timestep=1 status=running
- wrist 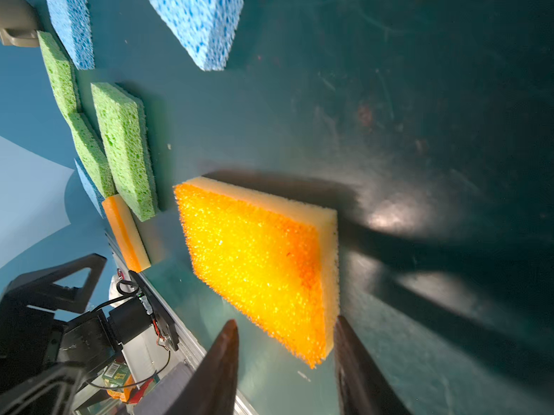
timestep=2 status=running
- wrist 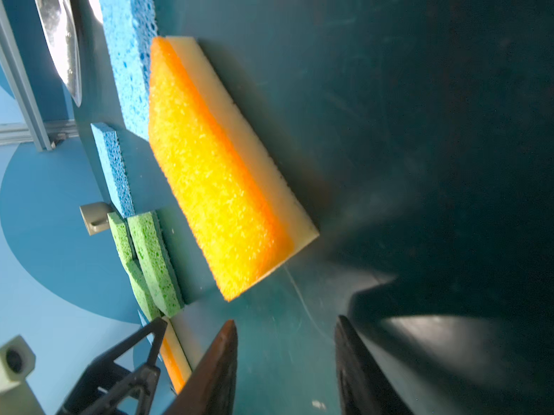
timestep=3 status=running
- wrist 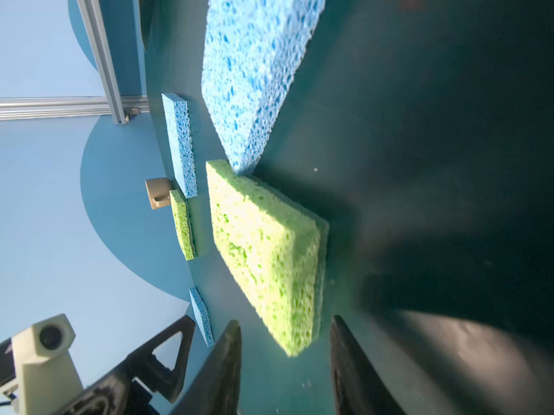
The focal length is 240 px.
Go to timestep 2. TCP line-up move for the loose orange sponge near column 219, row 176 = Left 2.5 centimetres; up 4.9 centimetres
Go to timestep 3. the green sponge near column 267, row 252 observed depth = 11.5 centimetres
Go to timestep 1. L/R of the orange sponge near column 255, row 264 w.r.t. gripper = Left
